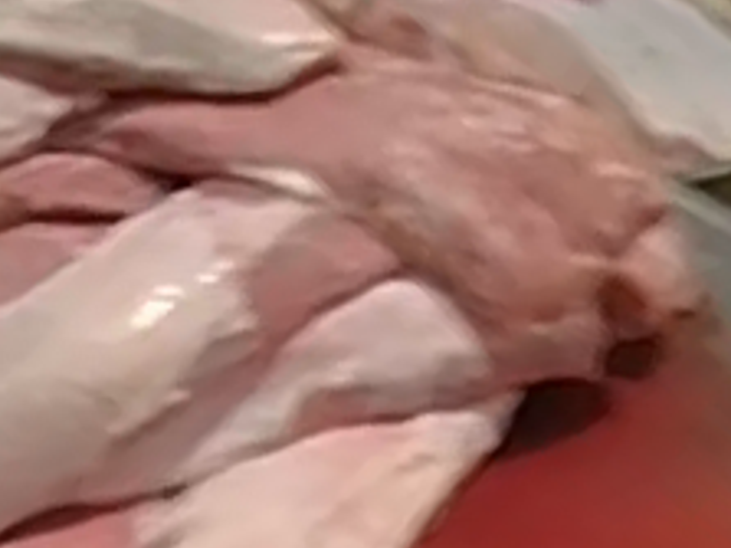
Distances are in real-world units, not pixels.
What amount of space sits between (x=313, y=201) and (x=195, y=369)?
164 mm

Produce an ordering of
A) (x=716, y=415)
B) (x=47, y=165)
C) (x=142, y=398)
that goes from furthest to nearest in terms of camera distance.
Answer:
1. (x=716, y=415)
2. (x=47, y=165)
3. (x=142, y=398)

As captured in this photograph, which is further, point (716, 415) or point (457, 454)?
point (716, 415)

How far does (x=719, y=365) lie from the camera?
1.420m

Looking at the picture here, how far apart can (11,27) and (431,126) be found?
0.919 feet

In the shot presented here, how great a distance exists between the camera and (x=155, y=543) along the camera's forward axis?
1.086m

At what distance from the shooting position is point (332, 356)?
117.3cm

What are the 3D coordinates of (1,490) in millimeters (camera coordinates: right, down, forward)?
(-212, 126, 1068)

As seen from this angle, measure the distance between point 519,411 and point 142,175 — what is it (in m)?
0.314

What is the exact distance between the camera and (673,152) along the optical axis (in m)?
2.091

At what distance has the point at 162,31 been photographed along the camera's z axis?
1.225 m

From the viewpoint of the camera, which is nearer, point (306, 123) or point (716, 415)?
point (306, 123)

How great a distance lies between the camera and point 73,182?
1.200 m

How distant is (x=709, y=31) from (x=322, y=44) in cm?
123.9

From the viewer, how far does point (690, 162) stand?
2.086 metres

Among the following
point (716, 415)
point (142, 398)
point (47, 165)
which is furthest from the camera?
point (716, 415)

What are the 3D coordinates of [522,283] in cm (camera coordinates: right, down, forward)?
(10.4, 0.6, 123.8)

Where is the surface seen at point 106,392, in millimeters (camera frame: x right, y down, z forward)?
(-151, 69, 1075)

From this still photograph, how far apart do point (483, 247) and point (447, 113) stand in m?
0.093

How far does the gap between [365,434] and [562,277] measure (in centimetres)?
17.5

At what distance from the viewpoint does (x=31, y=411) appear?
1067 millimetres

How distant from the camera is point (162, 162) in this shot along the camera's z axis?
1218mm

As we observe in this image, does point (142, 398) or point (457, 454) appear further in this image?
point (457, 454)
